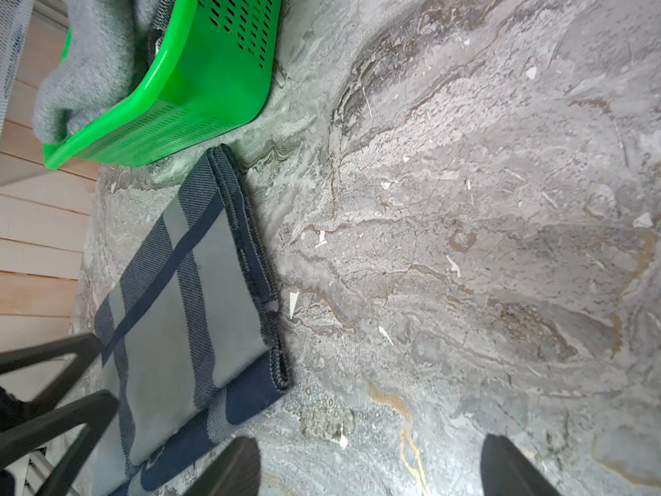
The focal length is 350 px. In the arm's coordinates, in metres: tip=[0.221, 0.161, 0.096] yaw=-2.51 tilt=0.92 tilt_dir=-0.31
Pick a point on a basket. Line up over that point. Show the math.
Basket: pixel (202, 91)
Where the gripper would land: (493, 413)
Error right in the image: about -0.193 m
Error up in the image: about 0.211 m
Image right, in the arm's axes = (cos(yaw), sin(yaw)) = (cos(-2.51), sin(-2.51)) = (-0.807, -0.590)
Image up, in the arm's axes = (-sin(yaw), cos(yaw)) = (0.590, -0.807)
Move = error right * image right + error up * image up = -0.193 * (-0.807, -0.590) + 0.211 * (0.590, -0.807) = (0.280, -0.056) m
New position = tip + move = (0.221, 0.161) + (0.280, -0.056) = (0.501, 0.105) m
Length of the move = sqrt(0.280^2 + (-0.056)^2) = 0.286 m
Already lined up (within 0.02 m)? 0.286 >= 0.02, so no
